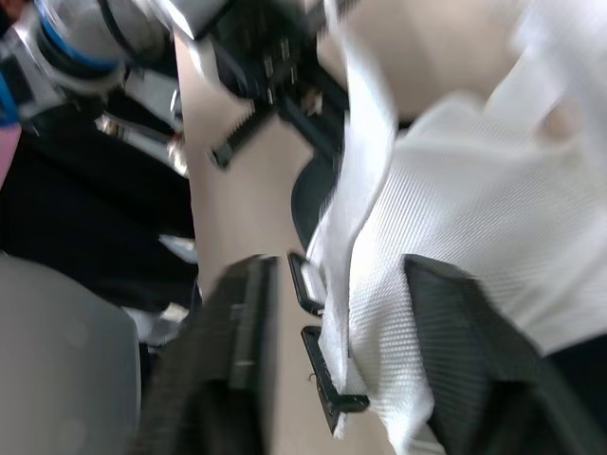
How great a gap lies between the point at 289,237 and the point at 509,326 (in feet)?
0.505

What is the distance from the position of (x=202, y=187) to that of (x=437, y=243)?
207 mm

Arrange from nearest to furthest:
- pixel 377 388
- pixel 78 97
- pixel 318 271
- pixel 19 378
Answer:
1. pixel 377 388
2. pixel 318 271
3. pixel 19 378
4. pixel 78 97

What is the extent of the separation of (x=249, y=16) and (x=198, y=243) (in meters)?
0.157

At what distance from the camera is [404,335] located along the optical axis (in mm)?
102

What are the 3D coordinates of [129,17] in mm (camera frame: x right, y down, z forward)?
(-109, -130, 227)

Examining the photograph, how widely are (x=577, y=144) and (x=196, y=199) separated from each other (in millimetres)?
231

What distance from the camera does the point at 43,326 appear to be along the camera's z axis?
231 mm

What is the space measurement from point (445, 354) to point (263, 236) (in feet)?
0.534

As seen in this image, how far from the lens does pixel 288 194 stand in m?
0.222

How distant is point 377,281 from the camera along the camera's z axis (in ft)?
0.372

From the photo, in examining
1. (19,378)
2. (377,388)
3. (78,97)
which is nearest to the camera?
(377,388)

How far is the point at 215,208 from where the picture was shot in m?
0.262

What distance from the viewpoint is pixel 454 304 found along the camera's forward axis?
7.2cm

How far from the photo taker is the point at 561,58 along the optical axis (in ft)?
0.502

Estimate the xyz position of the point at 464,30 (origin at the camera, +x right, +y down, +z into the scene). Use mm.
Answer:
(80, -99, 185)

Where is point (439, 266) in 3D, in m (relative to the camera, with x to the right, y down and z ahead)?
(0.031, 0.009, 0.086)

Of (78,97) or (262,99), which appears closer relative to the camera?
(262,99)

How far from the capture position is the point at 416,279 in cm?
8.9

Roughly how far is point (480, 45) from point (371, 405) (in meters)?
0.170

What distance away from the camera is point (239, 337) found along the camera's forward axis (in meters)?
0.061

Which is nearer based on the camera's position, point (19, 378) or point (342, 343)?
point (342, 343)

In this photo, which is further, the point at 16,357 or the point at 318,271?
the point at 16,357
